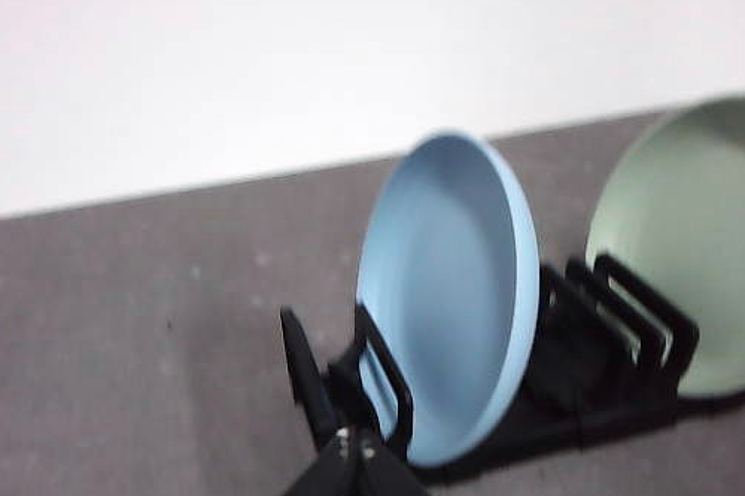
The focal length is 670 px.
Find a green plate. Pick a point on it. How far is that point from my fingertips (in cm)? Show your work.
Where the fingertips would meet: at (355, 453), depth ~ 13.3 cm
Green plate: at (709, 204), depth ~ 47.7 cm
Ahead = object depth - fingertip depth = 47.7 - 13.3 = 34.4 cm
Right of the fingertips ~ 24.9 cm
Down from the fingertips ~ -10.5 cm
Straight-line distance = sqrt(ahead**2 + right**2 + down**2) = sqrt(34.4**2 + 24.9**2 + (-10.5)**2) = 43.7 cm
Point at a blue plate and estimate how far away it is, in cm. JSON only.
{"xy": [449, 279], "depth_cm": 42.7}
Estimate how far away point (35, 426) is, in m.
0.486
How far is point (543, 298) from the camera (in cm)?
49.8
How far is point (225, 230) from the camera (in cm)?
71.5
